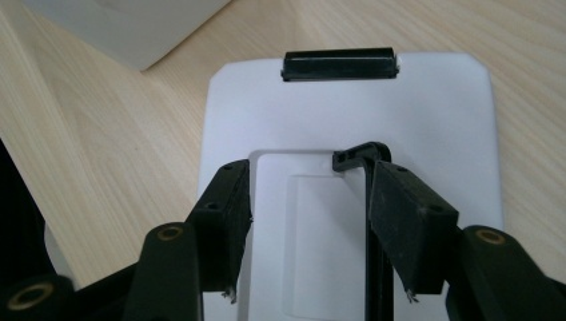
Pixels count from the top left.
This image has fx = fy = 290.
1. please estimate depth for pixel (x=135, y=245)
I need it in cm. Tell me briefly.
21.3cm, roughly.
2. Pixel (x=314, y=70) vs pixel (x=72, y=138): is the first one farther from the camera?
no
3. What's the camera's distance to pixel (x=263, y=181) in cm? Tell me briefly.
Maybe 18.0cm.
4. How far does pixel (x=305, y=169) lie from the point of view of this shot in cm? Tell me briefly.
Looks like 17.7cm.
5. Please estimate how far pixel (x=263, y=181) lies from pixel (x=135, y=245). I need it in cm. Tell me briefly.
11.3cm or so.
